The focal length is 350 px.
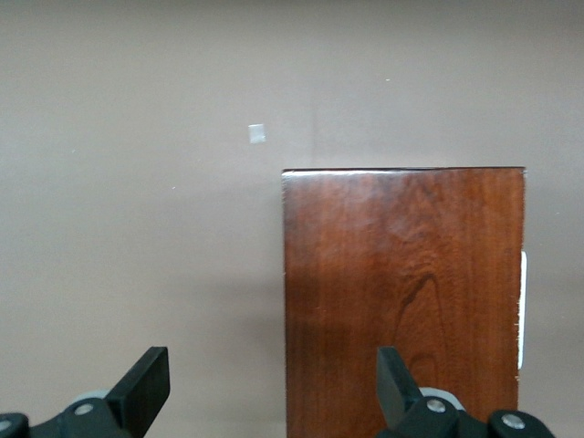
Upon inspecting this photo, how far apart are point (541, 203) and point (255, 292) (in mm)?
495

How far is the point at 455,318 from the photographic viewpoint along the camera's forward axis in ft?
1.252

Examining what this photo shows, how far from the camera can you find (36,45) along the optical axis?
1.917ft

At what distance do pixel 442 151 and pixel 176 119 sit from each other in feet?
1.443

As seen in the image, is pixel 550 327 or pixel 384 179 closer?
pixel 384 179

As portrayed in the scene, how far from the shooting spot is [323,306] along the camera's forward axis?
0.385 meters

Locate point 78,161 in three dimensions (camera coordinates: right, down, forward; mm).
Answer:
(-366, -104, 595)

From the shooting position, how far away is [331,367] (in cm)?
38.9

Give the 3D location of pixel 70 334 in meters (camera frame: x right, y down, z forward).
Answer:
(-0.394, 0.196, 0.615)

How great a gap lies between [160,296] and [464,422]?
0.581 m

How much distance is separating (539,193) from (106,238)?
0.728m

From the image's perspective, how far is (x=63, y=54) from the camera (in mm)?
584

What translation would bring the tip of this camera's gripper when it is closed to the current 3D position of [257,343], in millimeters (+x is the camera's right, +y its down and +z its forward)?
(-53, 144, 441)

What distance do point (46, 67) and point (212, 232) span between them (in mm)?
391

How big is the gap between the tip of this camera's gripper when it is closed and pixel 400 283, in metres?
0.250

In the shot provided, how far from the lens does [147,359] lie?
0.136 metres

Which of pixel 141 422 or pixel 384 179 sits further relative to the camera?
pixel 384 179

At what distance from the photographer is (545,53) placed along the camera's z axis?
0.559 m

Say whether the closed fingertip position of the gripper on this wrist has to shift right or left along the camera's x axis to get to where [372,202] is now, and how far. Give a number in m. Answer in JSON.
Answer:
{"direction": "right", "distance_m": 0.093}

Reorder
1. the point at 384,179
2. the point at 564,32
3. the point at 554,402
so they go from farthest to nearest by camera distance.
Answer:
the point at 554,402 > the point at 564,32 > the point at 384,179

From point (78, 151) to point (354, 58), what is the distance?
1.596ft

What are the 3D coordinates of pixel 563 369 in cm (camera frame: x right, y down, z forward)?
(45.1, 24.5, 58.9)

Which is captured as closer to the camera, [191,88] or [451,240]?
[451,240]

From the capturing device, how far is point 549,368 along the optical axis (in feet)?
1.936

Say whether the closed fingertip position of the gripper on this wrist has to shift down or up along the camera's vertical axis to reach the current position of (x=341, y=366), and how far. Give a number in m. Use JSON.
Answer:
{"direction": "down", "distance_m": 0.096}

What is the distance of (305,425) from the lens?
1.293 ft

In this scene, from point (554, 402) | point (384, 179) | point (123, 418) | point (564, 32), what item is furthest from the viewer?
point (554, 402)
